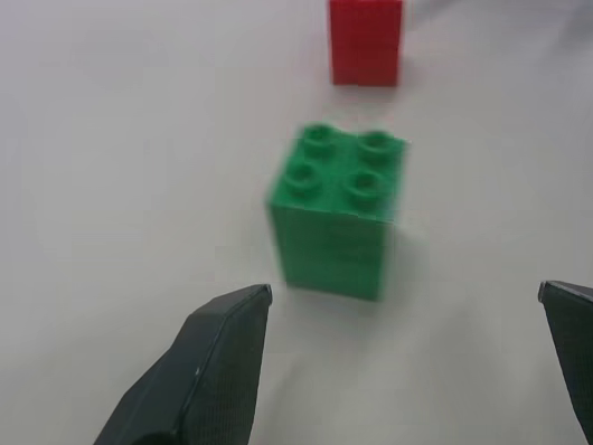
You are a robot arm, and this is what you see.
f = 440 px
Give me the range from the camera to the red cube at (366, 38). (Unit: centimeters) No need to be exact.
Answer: 18 centimeters
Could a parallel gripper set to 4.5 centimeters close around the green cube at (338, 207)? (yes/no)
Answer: yes
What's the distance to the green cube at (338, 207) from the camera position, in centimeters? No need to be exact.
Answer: 10 centimeters
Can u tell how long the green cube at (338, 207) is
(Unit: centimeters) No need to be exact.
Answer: 4 centimeters
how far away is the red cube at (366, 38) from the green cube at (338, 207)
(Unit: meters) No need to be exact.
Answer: 0.11 meters
